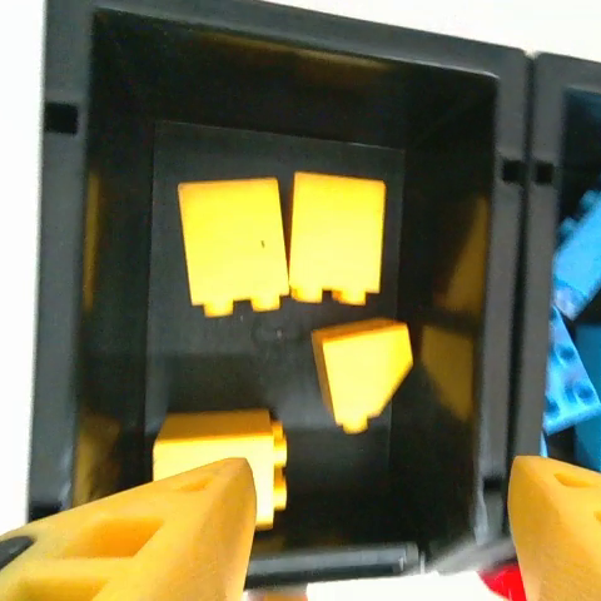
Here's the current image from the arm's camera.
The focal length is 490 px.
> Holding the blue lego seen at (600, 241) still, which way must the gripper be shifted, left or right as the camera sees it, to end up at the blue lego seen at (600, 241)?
right
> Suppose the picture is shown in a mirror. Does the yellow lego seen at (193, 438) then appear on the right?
yes
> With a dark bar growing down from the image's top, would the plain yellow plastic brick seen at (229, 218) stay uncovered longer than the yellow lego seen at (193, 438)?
no
